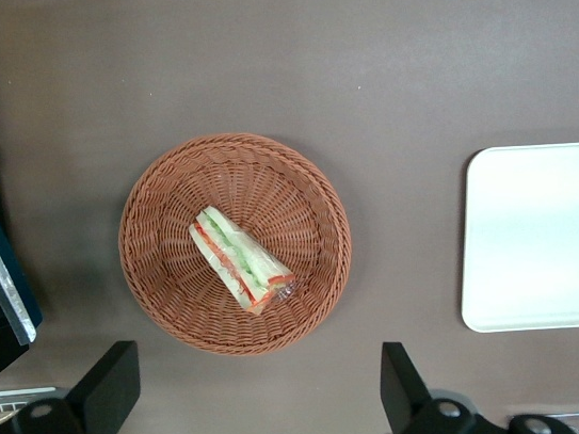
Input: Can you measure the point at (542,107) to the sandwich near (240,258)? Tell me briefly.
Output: Measured point to point, the point at (542,107) and the sandwich near (240,258) are 42.8 cm apart.
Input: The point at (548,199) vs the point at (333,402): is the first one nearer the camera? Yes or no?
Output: yes
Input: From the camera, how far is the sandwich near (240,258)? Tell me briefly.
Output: The sandwich near (240,258) is at a depth of 48.3 cm.
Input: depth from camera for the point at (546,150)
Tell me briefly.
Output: The range from the camera to the point at (546,150) is 53.5 cm.
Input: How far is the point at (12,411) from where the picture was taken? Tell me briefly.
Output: The estimated depth of the point at (12,411) from the camera is 62.7 cm.
